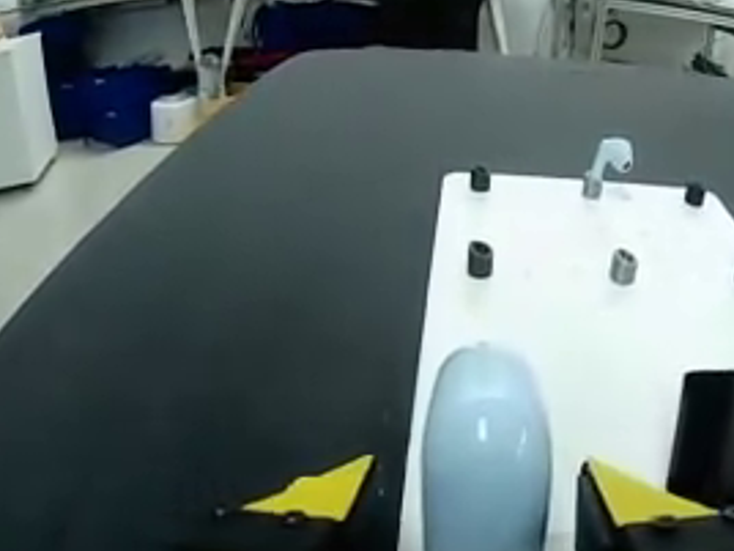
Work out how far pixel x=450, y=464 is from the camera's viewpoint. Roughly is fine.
around 0.09 m
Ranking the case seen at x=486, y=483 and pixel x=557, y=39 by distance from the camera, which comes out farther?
pixel x=557, y=39
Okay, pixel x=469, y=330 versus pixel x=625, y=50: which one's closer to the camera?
pixel x=469, y=330
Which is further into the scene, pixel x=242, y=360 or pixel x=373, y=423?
pixel x=242, y=360
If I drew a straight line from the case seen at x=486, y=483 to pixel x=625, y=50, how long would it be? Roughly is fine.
around 3.15 m
